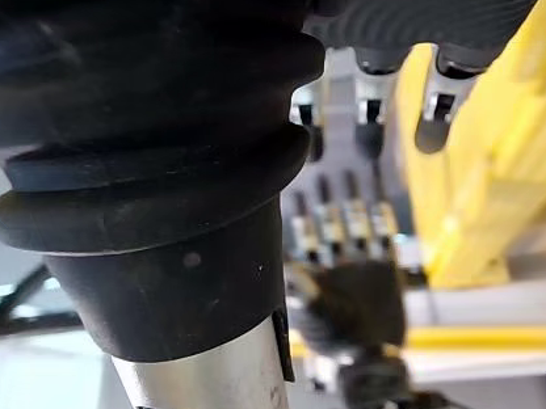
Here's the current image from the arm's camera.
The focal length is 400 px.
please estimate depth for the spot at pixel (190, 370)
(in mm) 77 mm
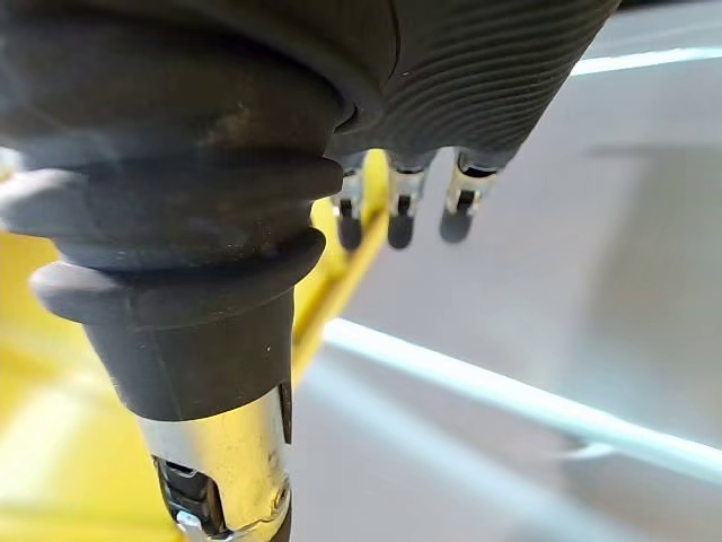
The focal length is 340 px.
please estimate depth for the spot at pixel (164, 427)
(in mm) 68 mm
